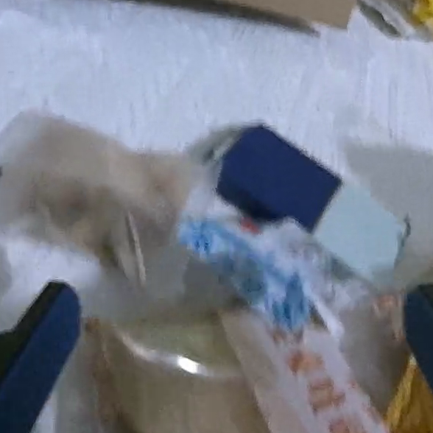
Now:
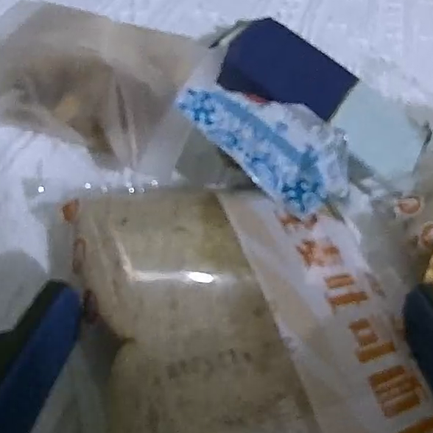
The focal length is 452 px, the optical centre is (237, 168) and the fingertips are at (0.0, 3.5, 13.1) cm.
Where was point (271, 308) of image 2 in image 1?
[264, 413]
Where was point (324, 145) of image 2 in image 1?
[309, 267]
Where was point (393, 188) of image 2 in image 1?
[374, 287]
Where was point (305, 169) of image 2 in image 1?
[292, 291]
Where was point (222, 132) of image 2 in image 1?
[219, 261]
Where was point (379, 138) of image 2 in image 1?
[361, 238]
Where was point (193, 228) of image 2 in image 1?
[197, 342]
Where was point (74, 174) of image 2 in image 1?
[88, 288]
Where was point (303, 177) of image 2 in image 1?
[290, 298]
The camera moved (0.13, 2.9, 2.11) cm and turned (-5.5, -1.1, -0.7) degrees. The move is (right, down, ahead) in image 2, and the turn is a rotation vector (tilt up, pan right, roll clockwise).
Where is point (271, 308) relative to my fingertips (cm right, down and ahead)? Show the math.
Match in image 1: (264, 413)
Lens distortion: too large to triangulate
Depth by eye ≈ 11.1 cm
Right of the camera = (x - centre x) * depth / focal length = (271 - 237) * 11.1 / 452 = 0.8 cm
Down from the camera = (y - centre y) * depth / focal length = (308 - 168) * 11.1 / 452 = 3.4 cm
From the fingertips = (right, down, depth) - fingertips = (0.8, 3.4, 11.1) - (0.0, 3.5, 13.1) = (0.8, -0.1, -2.0) cm
Between the fingers? yes
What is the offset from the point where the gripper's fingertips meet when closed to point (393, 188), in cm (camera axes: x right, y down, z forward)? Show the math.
Match in image 1: (374, 287)
Lens distortion: too large to triangulate
Depth by eye ≈ 19.5 cm
Right of the camera ≈ 7.0 cm
Down from the camera ≈ 0.9 cm
From the fingertips = (right, down, depth) - fingertips = (7.0, 0.9, 19.5) - (0.0, 3.5, 13.1) = (7.0, -2.6, 6.4) cm
Between the fingers? no
